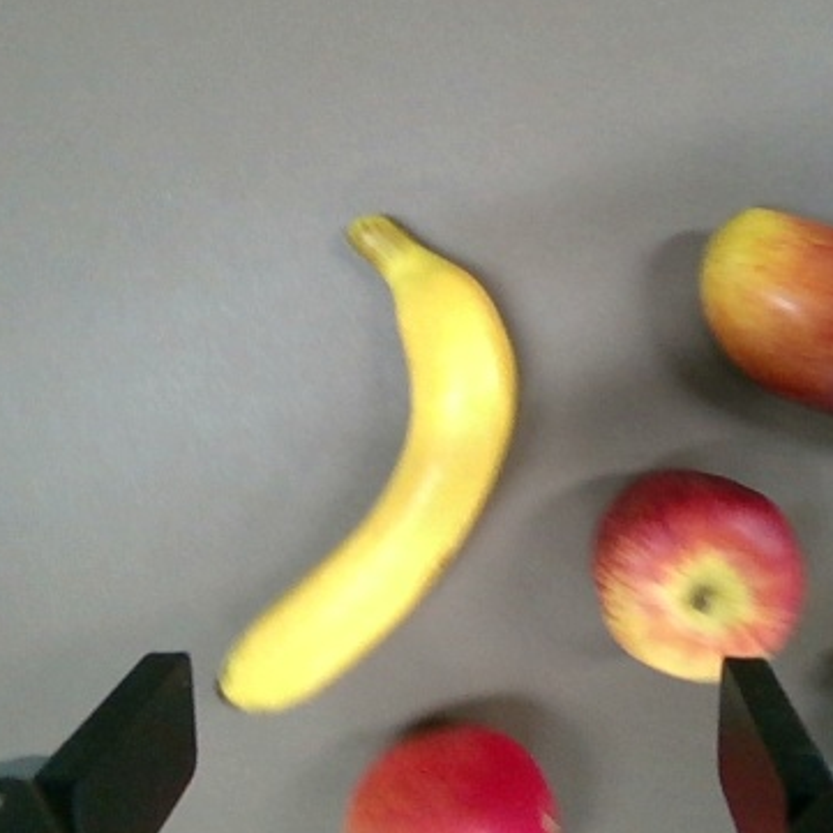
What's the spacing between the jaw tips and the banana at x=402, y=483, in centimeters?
Something like 16 centimeters.
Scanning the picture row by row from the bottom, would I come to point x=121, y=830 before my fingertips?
Yes.
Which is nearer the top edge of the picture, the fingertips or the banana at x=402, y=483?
The banana at x=402, y=483 is closer to the top edge than the fingertips.
